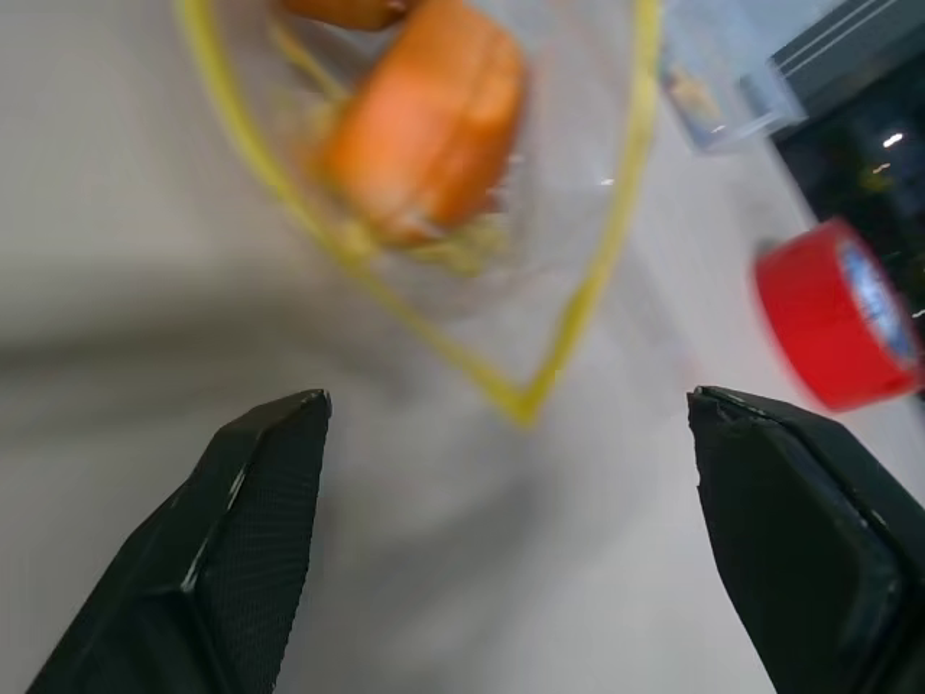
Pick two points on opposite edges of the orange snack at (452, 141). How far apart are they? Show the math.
Real span ≈ 3.9 cm
Endpoints: (367, 80), (501, 176)
Apparent span = √((501 − 367)² + (176 − 80)²) = 165 px
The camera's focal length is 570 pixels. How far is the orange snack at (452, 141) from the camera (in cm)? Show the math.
Depth = focal length × real span ÷ apparent span = 570 × 3.9 ÷ 165 = 13.5 cm
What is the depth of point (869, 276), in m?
0.338
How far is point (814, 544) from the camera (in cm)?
6.4
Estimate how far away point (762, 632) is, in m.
0.074
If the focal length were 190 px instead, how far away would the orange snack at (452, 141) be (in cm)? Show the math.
Depth = focal length × real span ÷ apparent span = 190 × 3.9 ÷ 165 = 4.5 cm
